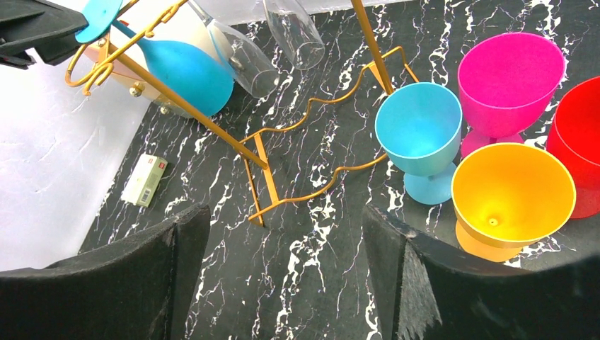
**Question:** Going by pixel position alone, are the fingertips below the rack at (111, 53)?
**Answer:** Yes.

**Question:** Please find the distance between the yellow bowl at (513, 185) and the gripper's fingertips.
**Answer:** Right now, the yellow bowl at (513, 185) is 26.0 centimetres from the gripper tips.

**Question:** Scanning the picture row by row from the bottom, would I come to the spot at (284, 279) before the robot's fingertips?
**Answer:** Yes.

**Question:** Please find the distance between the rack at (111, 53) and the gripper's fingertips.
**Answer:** Right now, the rack at (111, 53) is 25.2 centimetres from the gripper tips.

